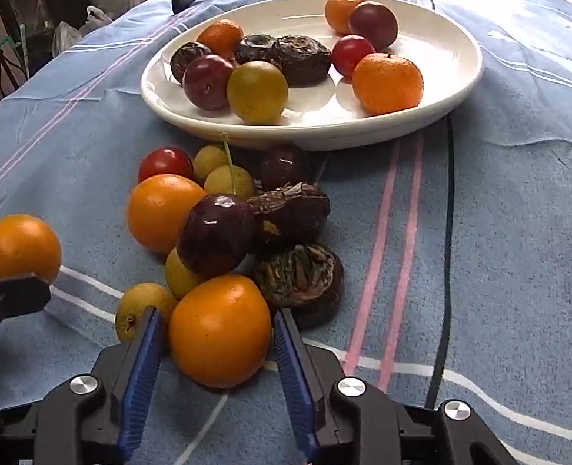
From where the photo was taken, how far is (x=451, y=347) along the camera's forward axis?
0.386 feet

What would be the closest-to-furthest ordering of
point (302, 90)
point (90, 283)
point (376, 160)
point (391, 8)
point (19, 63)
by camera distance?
point (90, 283)
point (376, 160)
point (302, 90)
point (391, 8)
point (19, 63)

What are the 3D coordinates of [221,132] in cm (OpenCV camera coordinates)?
(-3.1, -5.0, 17.4)

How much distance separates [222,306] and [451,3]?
0.50m

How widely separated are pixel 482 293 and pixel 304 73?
7.15 inches

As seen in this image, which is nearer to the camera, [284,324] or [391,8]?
[284,324]

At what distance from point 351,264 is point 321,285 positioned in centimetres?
2.8

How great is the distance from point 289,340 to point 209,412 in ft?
0.14

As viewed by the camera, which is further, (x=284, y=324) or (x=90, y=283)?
(x=90, y=283)

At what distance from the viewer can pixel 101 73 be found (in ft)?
1.15

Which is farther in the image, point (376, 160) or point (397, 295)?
point (376, 160)

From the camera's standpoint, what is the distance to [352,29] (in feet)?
0.86

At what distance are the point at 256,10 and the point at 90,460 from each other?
0.38 m

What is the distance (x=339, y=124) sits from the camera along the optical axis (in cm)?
15.8

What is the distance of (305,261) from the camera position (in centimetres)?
13.1

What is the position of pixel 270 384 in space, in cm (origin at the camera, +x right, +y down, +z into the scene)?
(-0.4, 5.4, 12.0)

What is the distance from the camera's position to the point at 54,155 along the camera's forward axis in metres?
0.24

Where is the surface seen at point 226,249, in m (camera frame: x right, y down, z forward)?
(-0.020, 0.006, 0.118)

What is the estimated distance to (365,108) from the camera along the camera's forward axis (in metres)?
0.21

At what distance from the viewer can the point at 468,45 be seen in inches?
8.50

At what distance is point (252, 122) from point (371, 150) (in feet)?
0.24

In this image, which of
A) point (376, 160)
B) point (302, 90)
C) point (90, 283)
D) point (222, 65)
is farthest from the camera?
point (302, 90)

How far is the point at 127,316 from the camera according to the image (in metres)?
0.12
